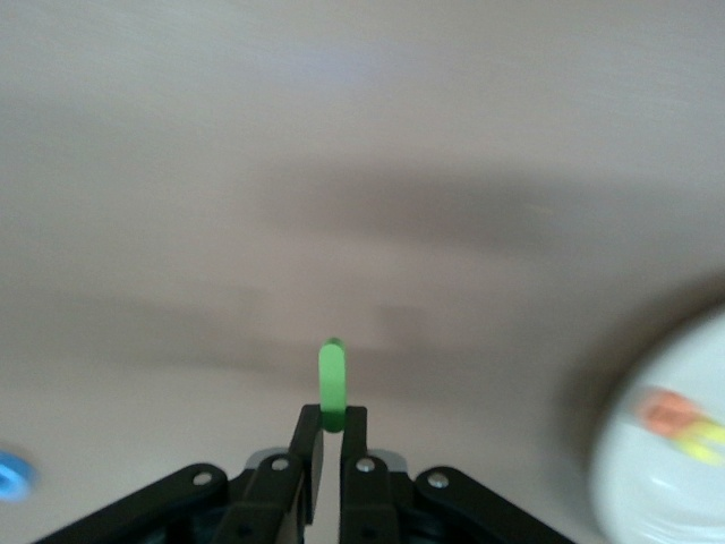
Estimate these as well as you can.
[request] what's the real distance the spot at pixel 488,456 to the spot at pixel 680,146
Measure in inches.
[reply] My estimate is 7.3 in.
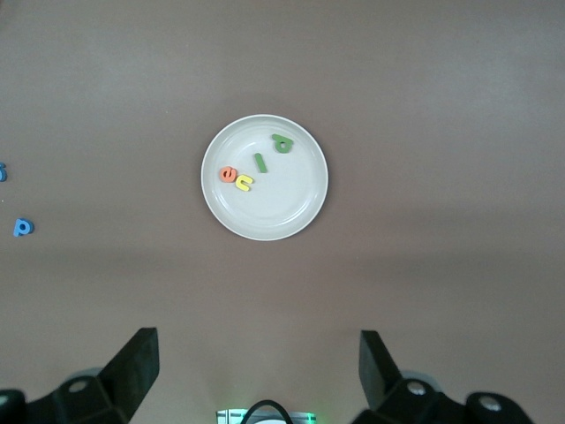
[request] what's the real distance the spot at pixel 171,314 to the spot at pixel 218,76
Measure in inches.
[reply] My estimate is 16.6 in.
